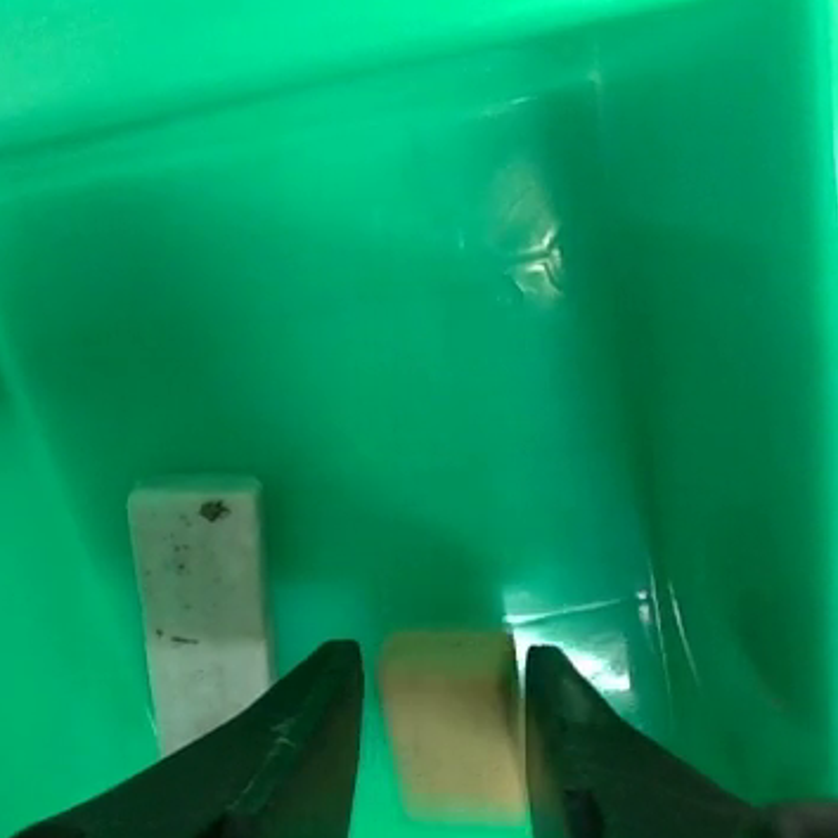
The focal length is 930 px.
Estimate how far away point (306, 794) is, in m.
0.107
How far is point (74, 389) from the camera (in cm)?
14.3
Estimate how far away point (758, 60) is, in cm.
7.1
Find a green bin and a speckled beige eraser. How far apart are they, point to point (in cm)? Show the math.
Green bin: pixel (540, 275), depth ≈ 14.2 cm
Speckled beige eraser: pixel (450, 690), depth ≈ 14.2 cm
Difference in the image plane ≈ 6.5 cm
Depth difference = 14.2 - 14.2 = 0.0 cm
Distance = sqrt(difference in the image plane^2 + depth difference^2) = sqrt(6.5^2 + 0.0^2) = 6.5 cm
